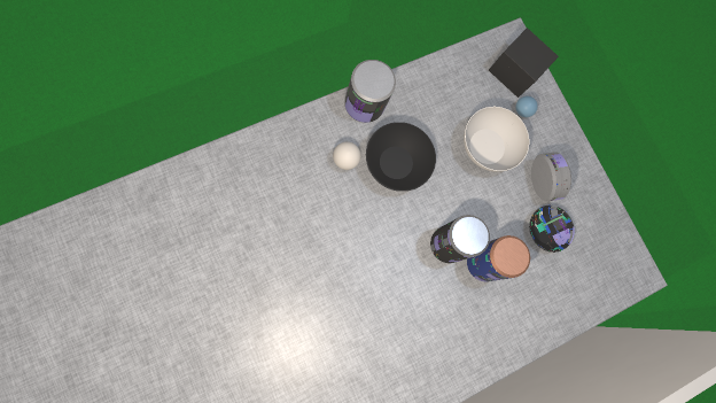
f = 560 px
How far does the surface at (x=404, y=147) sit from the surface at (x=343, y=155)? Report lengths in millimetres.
Around 125 mm

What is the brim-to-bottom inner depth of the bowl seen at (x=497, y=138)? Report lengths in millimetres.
Around 50 mm

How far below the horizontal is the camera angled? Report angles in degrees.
Around 77 degrees

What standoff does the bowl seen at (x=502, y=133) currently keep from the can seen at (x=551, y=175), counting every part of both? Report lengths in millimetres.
Around 23 mm

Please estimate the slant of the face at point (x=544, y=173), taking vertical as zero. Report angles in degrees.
Around 0 degrees

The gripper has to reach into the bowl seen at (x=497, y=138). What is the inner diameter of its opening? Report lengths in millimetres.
Around 116 mm

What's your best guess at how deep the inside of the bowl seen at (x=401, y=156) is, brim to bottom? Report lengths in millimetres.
Around 42 mm

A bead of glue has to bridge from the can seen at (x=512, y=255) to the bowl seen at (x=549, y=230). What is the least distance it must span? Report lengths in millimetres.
Around 60 mm

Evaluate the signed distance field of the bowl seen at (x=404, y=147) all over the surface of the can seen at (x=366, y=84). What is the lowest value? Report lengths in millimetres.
Around 25 mm

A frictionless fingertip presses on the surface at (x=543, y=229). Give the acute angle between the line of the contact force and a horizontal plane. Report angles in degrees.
Around 90 degrees

